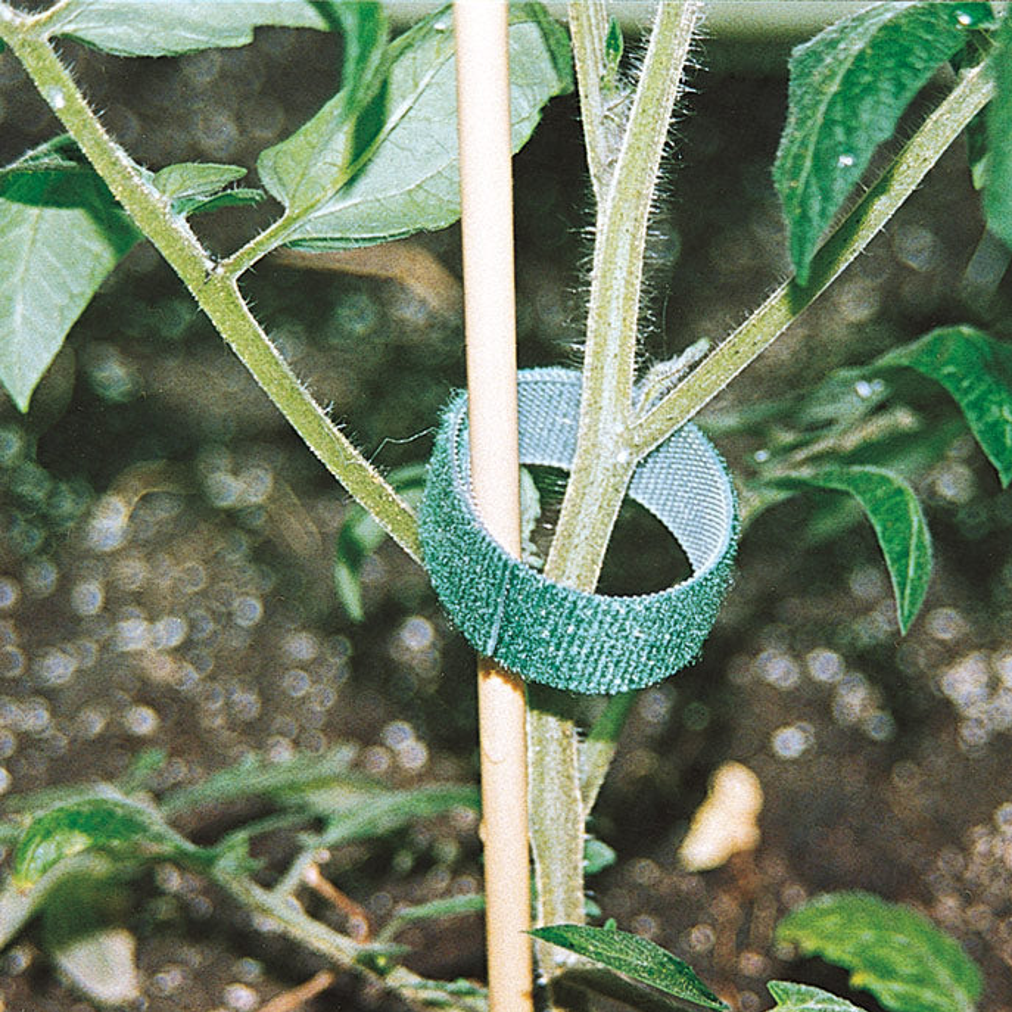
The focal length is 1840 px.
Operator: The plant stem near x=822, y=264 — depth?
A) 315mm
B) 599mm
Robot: A
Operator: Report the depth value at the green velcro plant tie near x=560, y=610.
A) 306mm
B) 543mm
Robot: A
